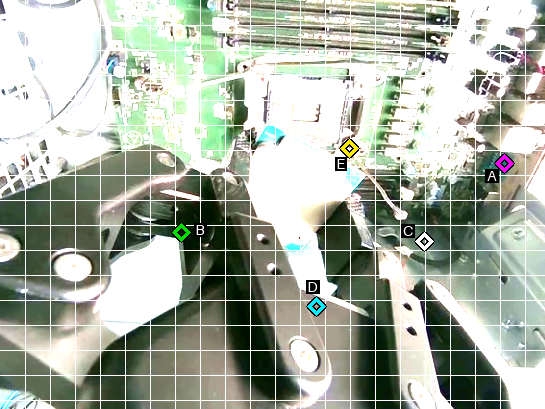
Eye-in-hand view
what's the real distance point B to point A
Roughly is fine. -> around 27 centimetres
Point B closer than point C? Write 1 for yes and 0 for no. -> 1
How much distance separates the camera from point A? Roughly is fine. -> around 27 centimetres
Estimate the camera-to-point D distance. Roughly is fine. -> around 8 centimetres
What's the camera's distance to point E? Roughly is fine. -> around 27 centimetres
